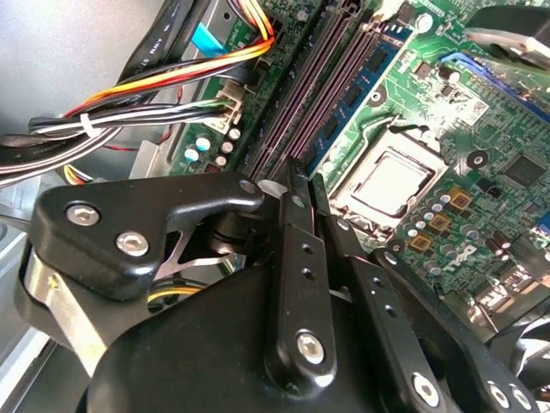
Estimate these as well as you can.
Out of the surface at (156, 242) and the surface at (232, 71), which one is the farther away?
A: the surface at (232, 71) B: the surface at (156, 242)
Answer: A
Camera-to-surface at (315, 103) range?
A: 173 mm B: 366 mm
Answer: A
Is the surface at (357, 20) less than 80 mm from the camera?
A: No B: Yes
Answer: A
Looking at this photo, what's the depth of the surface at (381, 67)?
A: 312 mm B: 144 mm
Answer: B
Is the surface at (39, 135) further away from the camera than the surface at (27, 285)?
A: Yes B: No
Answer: A
